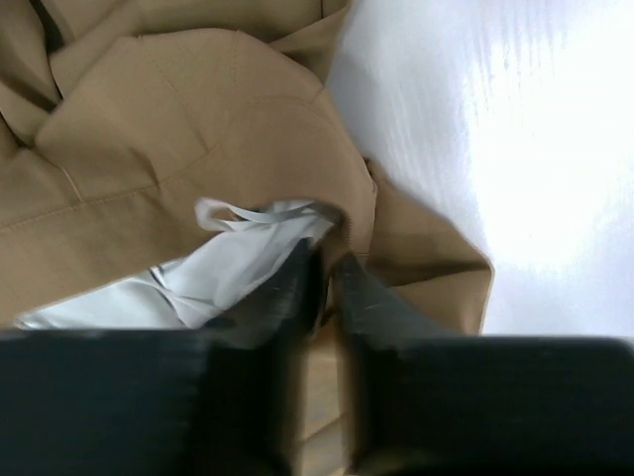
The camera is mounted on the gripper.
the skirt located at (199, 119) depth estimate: 20 cm
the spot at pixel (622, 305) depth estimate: 22 cm
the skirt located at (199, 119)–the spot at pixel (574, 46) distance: 20 cm
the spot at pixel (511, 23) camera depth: 20 cm
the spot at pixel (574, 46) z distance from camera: 19 cm
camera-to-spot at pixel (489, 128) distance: 21 cm
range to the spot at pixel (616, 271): 22 cm
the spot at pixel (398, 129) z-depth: 22 cm
